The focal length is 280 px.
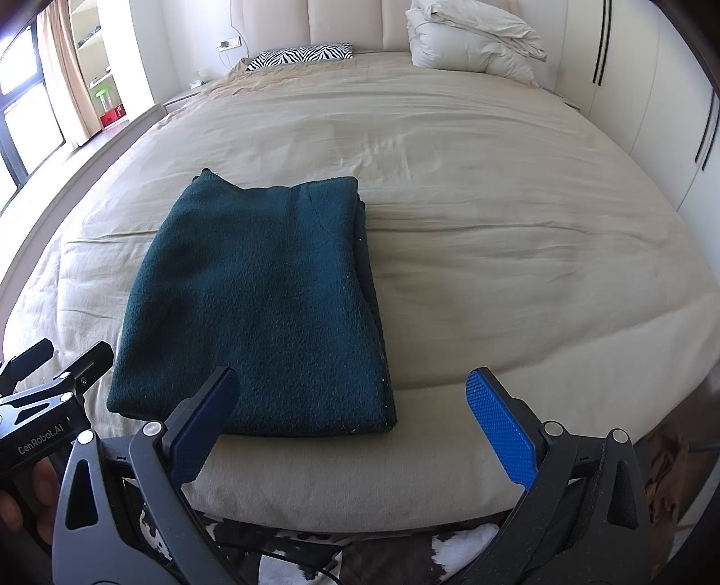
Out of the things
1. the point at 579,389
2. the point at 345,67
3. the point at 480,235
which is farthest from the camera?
the point at 345,67

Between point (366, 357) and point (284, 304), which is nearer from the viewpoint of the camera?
point (366, 357)

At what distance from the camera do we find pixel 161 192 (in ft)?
1.233

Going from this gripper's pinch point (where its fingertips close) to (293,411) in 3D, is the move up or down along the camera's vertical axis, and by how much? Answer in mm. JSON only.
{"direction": "down", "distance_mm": 37}

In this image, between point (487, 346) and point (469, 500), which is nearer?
point (469, 500)

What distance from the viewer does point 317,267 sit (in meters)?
0.212

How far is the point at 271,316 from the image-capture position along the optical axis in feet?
0.633

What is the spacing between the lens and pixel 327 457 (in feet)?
0.539

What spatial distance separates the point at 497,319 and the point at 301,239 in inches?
7.34

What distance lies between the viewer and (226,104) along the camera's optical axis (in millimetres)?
677

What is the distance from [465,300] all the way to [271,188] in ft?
0.794

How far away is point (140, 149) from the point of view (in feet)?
1.807

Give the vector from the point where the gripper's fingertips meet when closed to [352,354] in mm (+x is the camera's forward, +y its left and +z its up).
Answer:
(37, 1, -3)

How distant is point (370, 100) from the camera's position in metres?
0.576

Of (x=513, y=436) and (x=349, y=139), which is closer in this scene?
(x=513, y=436)

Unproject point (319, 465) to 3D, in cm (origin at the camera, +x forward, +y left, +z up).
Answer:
(16.1, 2.2, -12.0)

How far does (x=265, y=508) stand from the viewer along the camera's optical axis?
0.142 m

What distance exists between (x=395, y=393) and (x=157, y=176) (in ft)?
1.838

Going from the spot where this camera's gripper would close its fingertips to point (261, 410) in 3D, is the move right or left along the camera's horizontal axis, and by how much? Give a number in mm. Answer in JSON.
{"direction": "left", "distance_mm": 58}

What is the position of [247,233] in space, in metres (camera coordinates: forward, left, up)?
(0.242, 0.097, 0.052)

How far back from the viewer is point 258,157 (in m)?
0.415

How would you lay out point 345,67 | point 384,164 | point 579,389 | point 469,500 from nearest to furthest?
point 469,500 → point 579,389 → point 384,164 → point 345,67

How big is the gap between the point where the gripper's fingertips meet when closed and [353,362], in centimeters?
3.6

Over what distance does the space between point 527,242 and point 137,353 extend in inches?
15.70

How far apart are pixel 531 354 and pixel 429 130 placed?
17.26 inches

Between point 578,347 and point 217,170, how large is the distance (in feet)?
1.815

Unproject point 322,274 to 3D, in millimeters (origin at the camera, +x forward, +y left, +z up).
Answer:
(205, 22, 11)
